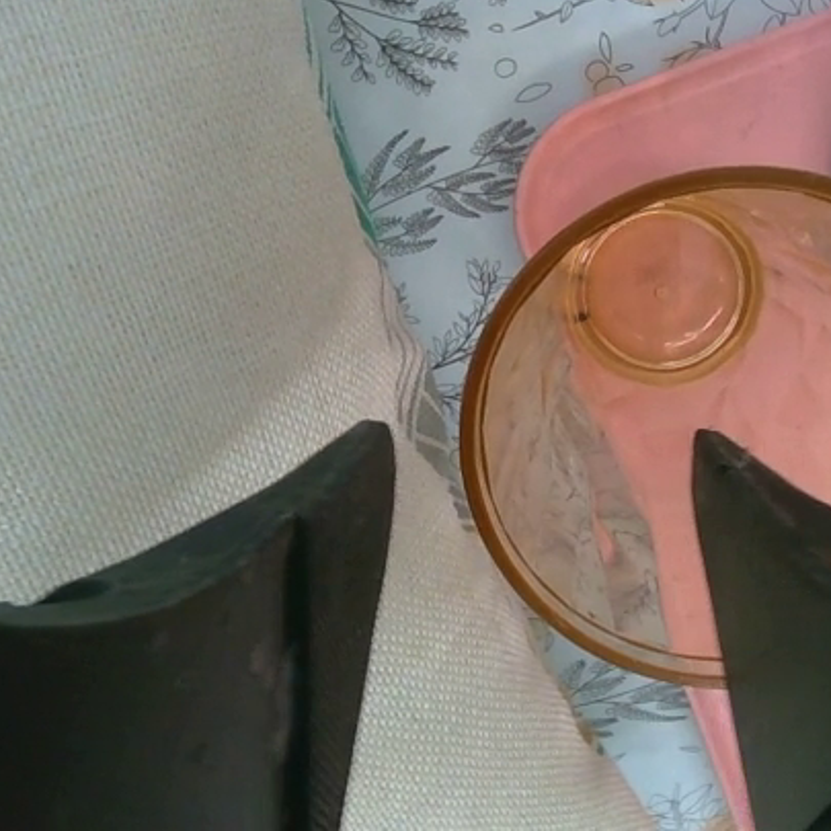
How much do the fingers need to go left or right to get in line with the pink tray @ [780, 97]?
[A] right by 7.0cm
[B] left by 7.0cm
A
How much does the wrist need to advance for the fingertips to be even with the pink tray?
[A] 3.7cm
[B] 12.7cm
[C] 23.5cm
[D] 6.8cm
B
